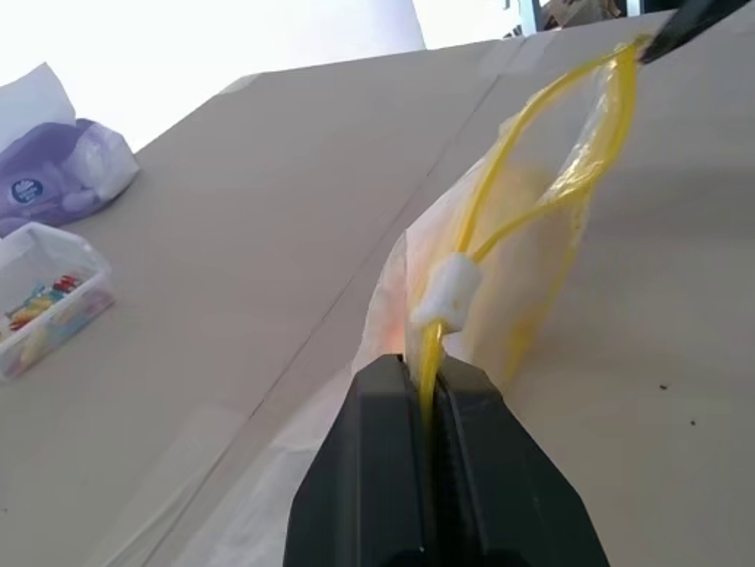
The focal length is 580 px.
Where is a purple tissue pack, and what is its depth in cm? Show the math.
Pixel: (54, 175)
Edge pixels: (4, 86), (74, 219)
Size in the image = sqrt((74 - 4)**2 + (219 - 86)**2) = 150 px
Real size ~ 14.9 cm
Depth = focal length * real size / size in the image = 580 * 14.9 / 150 = 57.6 cm
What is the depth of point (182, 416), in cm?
31.4
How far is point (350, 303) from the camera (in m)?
0.340
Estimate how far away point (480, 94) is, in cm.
51.2
